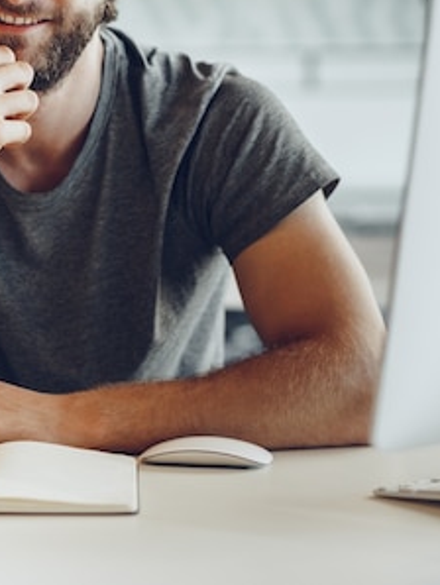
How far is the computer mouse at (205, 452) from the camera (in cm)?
112.6
